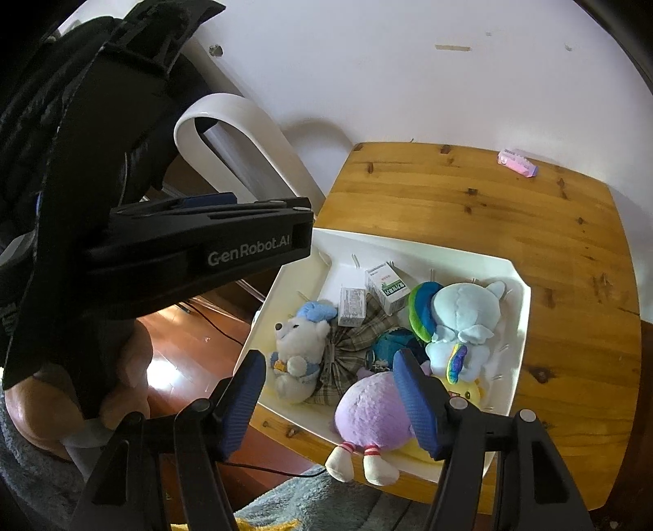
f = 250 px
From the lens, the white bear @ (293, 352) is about 12 inches away.
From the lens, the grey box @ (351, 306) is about 12 inches away.
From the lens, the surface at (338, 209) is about 19 inches away.
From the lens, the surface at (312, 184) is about 21 inches away.
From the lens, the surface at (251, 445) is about 39 inches away.
